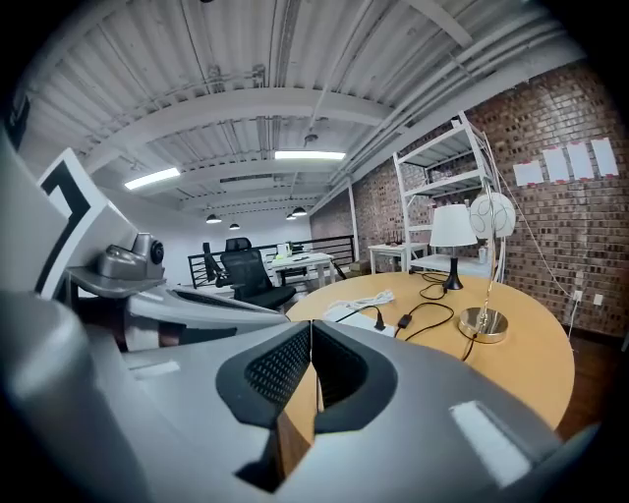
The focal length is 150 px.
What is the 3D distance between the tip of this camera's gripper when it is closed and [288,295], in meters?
1.400

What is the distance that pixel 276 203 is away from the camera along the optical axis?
5.104 m

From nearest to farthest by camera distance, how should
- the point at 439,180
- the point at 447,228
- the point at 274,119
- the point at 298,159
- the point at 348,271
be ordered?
the point at 447,228 < the point at 439,180 < the point at 274,119 < the point at 298,159 < the point at 348,271

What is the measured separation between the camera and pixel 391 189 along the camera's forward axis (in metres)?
2.516

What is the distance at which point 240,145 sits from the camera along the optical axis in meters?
2.353

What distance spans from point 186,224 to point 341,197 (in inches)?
207.86

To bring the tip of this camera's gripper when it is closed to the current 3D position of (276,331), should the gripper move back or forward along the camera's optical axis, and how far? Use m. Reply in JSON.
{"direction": "back", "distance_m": 0.021}

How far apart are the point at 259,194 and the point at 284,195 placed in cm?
79.0

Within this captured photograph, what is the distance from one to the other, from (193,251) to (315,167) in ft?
15.241

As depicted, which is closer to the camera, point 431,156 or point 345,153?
point 431,156

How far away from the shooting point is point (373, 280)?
81.4 cm

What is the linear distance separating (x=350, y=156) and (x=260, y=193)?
2971 millimetres

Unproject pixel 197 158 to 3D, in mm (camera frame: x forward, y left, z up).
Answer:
(2291, 2417, 1844)

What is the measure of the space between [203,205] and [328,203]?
435.8 cm

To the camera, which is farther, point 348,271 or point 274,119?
point 348,271

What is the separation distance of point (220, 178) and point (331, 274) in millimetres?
3190

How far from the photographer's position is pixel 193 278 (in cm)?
300.0

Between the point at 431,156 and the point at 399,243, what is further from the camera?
the point at 399,243

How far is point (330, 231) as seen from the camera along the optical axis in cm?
526.1

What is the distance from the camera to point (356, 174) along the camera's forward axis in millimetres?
3497

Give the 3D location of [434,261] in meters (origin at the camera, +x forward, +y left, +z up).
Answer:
(1.414, -1.381, -0.160)

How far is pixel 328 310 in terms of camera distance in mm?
487

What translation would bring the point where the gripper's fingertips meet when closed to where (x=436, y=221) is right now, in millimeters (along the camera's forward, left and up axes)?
(430, -547, 169)

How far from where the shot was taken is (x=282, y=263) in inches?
69.82

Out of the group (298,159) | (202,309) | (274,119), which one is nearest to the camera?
(202,309)

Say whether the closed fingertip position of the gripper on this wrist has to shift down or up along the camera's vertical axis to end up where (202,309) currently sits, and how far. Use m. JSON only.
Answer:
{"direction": "up", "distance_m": 0.019}

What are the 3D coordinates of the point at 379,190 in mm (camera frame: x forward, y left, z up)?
(2834, -1374, 1214)
